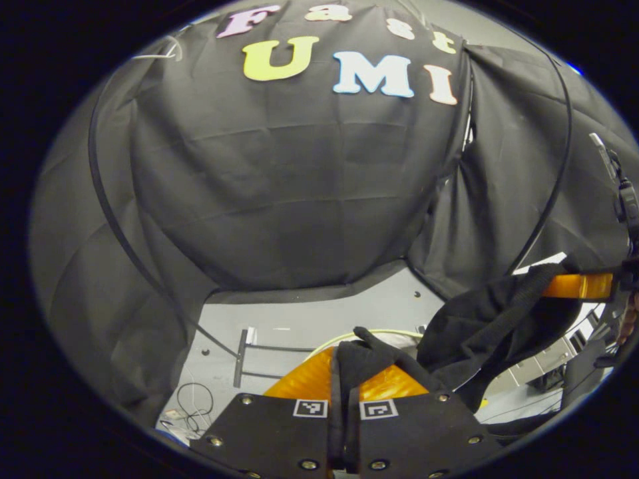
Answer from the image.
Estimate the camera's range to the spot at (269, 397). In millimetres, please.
66

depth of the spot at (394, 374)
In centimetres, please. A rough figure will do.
8

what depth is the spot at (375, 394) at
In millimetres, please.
68

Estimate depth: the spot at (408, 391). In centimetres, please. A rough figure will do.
7

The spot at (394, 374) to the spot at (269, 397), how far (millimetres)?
63

